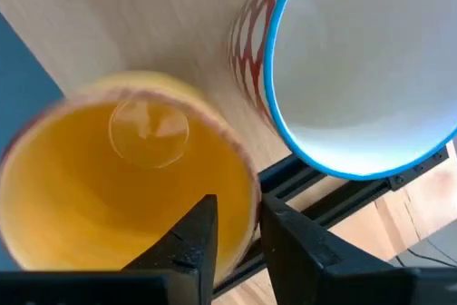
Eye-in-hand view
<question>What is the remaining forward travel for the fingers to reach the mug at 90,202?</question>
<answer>1.3 inches</answer>
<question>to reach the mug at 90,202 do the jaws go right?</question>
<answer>no</answer>
